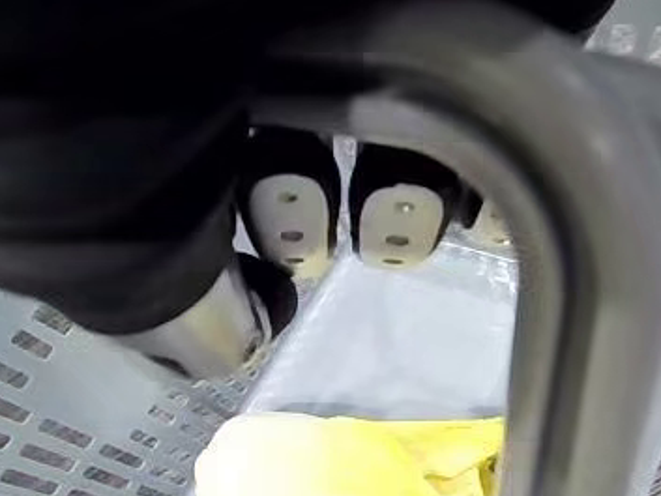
Q: I want to know how far the surface at (630, 487) is from the surface at (208, 360). Round it.
A: 0.07 m
Q: If I'm looking through this camera, how far away is the surface at (68, 489)? Round it.
A: 0.28 m
Q: Depth of the surface at (435, 197) from the viewer? Round it.
A: 0.09 m
Q: Which lies at the greater depth: the surface at (360, 324) or the surface at (208, 360)?
A: the surface at (360, 324)
